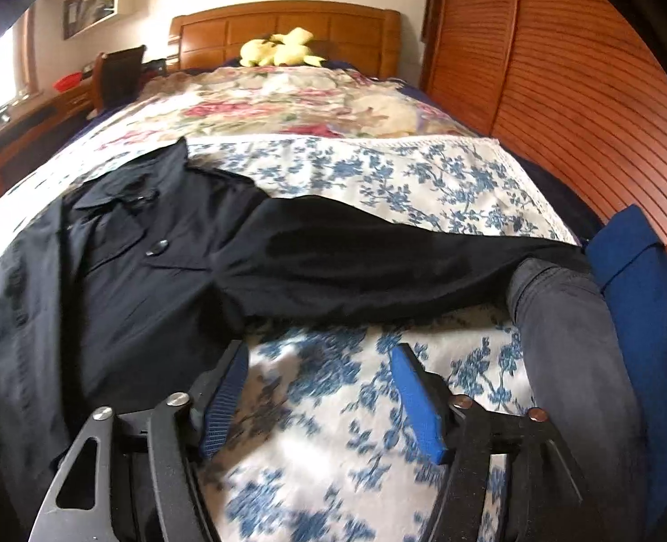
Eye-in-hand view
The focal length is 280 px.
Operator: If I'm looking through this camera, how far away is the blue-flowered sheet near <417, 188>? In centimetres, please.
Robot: 35.6 centimetres
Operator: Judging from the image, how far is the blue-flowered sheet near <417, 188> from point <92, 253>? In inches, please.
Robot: 16.9 inches
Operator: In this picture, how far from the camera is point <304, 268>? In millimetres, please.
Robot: 204 millimetres
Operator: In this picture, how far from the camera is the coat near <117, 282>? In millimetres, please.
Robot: 212 millimetres
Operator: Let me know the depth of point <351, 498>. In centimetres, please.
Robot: 11.4 centimetres
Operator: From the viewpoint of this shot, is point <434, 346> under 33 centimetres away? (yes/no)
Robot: yes
